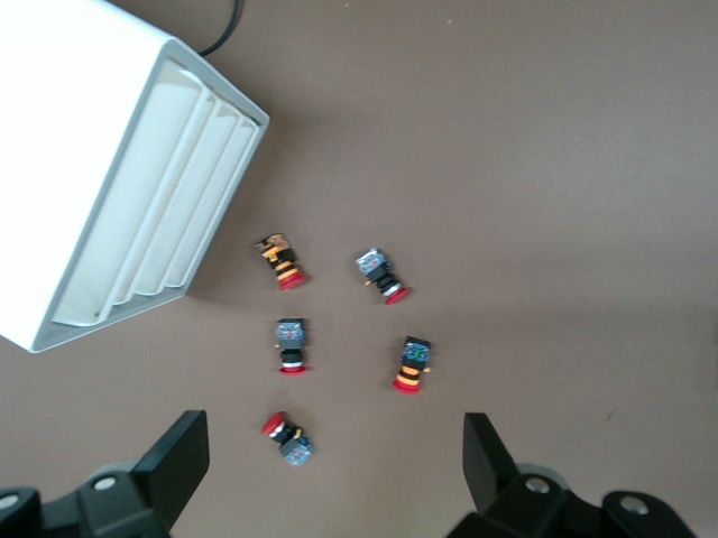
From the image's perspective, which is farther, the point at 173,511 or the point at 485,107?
the point at 485,107

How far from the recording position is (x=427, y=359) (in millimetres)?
633

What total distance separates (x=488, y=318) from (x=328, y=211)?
0.275 metres

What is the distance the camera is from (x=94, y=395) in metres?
0.666

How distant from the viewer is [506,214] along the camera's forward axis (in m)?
0.602

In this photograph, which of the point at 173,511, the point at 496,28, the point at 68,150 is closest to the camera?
the point at 173,511

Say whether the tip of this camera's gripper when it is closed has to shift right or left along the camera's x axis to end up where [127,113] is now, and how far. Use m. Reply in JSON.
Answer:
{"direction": "left", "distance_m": 0.165}

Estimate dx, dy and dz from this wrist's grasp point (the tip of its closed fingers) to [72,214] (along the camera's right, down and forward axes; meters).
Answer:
(-0.215, -0.108, 0.170)

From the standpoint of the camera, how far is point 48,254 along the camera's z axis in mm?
340

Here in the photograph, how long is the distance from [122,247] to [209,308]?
25.0 centimetres

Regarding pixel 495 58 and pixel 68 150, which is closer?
pixel 68 150

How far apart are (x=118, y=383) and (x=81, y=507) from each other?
25.80 inches

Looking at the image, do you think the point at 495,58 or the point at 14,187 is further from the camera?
the point at 495,58

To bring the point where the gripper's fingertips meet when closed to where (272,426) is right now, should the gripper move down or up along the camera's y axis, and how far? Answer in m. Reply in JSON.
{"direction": "down", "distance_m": 0.160}

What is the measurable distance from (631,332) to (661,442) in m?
0.174

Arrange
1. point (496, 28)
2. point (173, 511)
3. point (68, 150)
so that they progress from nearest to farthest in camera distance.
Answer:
point (173, 511), point (68, 150), point (496, 28)

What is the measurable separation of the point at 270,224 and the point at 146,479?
0.526m

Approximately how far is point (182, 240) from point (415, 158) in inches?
12.79

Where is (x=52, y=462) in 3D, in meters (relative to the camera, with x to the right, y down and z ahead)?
(-0.492, 0.299, 0.684)

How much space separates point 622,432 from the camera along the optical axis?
634 millimetres

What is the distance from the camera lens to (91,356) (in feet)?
2.161

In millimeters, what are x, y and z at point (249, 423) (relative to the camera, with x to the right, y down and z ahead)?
(-172, 227, 660)

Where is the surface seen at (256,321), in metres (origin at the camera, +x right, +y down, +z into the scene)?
(-0.156, 0.069, 0.639)

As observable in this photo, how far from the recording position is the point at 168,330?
25.47 inches

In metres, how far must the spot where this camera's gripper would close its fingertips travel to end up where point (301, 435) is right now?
0.522

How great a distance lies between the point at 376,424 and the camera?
650mm

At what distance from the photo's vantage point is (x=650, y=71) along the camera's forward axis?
569 millimetres
